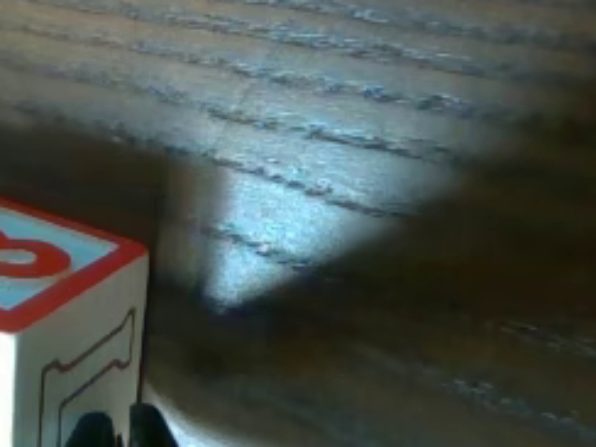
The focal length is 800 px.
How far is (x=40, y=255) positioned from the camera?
90 mm

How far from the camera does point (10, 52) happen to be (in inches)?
3.89

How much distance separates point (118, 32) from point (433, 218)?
0.042 meters

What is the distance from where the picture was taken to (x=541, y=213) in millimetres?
84

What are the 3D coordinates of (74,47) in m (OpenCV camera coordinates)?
(-0.028, -0.022, 0.095)

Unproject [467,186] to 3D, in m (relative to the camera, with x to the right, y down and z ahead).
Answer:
(0.016, -0.004, 0.085)

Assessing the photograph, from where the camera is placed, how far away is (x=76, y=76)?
0.316 ft

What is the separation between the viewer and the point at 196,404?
0.104m

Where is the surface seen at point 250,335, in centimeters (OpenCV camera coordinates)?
(-0.6, 1.4, 9.8)

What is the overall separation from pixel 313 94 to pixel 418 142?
0.47 inches

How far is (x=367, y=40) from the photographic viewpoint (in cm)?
8.4

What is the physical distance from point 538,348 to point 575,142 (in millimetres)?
21

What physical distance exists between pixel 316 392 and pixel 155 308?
0.073ft

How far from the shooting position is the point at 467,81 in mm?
82

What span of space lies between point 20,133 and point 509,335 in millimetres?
63

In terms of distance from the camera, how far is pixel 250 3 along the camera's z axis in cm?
8.7

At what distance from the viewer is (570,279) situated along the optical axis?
0.085 metres

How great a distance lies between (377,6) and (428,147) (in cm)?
1.5
